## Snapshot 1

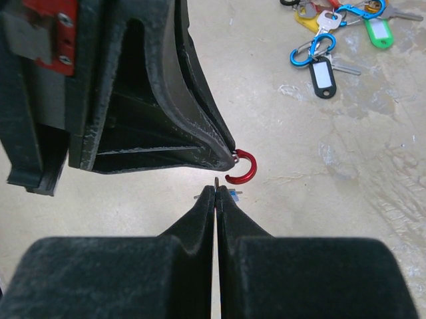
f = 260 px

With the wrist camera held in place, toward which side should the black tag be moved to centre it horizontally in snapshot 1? Left
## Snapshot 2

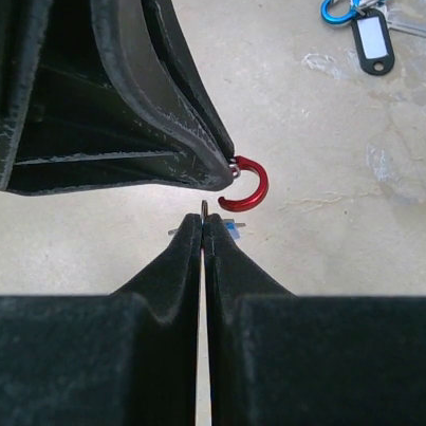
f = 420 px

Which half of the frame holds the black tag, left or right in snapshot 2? Right
